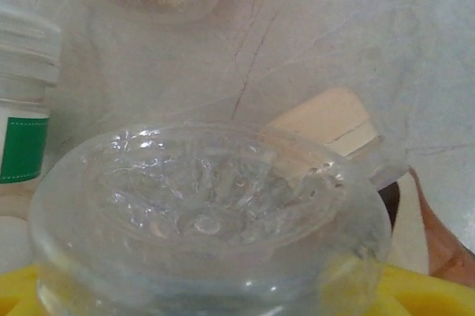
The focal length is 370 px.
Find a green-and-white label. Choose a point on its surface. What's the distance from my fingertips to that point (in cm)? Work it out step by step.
Where the fingertips would meet: at (203, 273), depth ≈ 9.3 cm
Green-and-white label: at (25, 133), depth ≈ 10.2 cm
Ahead = object depth - fingertip depth = 10.2 - 9.3 = 0.9 cm
Right of the fingertips ≈ -5.0 cm
Down from the fingertips ≈ -3.6 cm
Total distance = sqrt(ahead^2 + right^2 + down^2) = sqrt(0.9^2 + (-5.0)^2 + (-3.6)^2) = 6.2 cm
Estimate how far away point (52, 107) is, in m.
0.137
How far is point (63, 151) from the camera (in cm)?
13.7
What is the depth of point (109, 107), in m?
0.135
